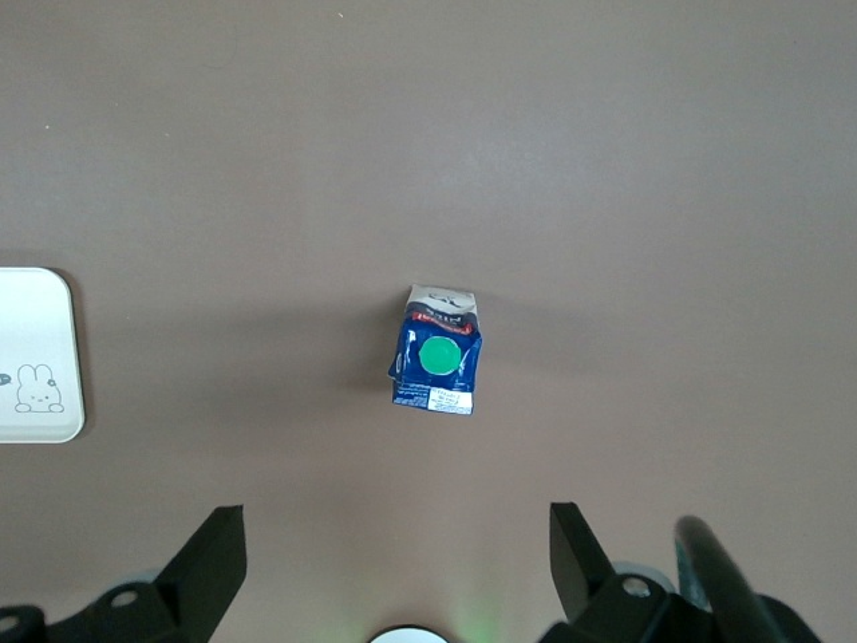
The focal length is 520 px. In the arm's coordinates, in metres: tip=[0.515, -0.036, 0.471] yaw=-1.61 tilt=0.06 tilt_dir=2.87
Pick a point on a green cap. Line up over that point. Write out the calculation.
Green cap: pixel (438, 354)
Going straight down, the gripper lands at: (419, 337)
Error right in the picture ≈ 0.015 m
Error up in the picture ≈ -0.012 m
Picture right, in the arm's axes = (cos(yaw), sin(yaw)) = (cos(-1.61), sin(-1.61)) = (-0.039, -0.999)
Picture up, in the arm's axes = (-sin(yaw), cos(yaw)) = (0.999, -0.039)
Move = error right × picture right + error up × picture up = 0.015 × (-0.039, -0.999) + (-0.012) × (0.999, -0.039) = (-0.013, -0.015) m
New position = tip + move = (0.515, -0.036) + (-0.013, -0.015) = (0.502, -0.051) m
Distance to move = √((-0.013)² + (-0.015)²) = 0.01985 m
Lined up already (within 0.02 m)? 0.01985 < 0.02, so yes
